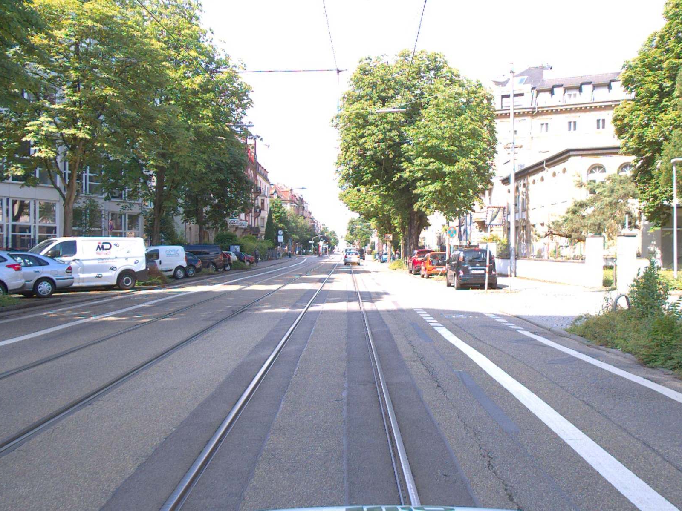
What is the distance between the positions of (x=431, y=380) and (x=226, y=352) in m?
3.40

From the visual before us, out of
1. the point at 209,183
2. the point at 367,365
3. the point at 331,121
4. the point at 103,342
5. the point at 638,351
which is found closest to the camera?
the point at 367,365

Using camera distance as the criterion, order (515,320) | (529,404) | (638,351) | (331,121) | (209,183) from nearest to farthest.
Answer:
(529,404) < (638,351) < (515,320) < (209,183) < (331,121)

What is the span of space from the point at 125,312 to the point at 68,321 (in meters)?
2.08

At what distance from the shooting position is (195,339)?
11666mm

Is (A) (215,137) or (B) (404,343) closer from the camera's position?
(B) (404,343)

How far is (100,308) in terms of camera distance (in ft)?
58.8

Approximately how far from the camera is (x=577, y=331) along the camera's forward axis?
45.1 feet

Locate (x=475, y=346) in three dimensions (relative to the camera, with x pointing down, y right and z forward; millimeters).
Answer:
(1411, 2198, 11153)

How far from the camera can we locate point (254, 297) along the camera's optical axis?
70.7ft

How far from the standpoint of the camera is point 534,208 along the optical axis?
5572 centimetres

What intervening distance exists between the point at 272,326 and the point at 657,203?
31961 mm

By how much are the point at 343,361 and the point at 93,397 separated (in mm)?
3357

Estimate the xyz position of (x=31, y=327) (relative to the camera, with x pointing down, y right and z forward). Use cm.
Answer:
(135, -610, 1380)

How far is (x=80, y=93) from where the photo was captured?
2647 centimetres

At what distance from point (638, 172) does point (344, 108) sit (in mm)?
21951

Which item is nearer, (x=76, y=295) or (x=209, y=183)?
(x=76, y=295)

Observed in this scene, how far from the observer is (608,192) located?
3916cm

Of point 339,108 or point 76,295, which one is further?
point 339,108

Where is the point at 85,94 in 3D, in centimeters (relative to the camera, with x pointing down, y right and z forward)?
(-643, -1070, 2910)

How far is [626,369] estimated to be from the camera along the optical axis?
9.16 m

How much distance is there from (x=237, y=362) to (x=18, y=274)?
44.1 ft

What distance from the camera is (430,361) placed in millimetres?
9405
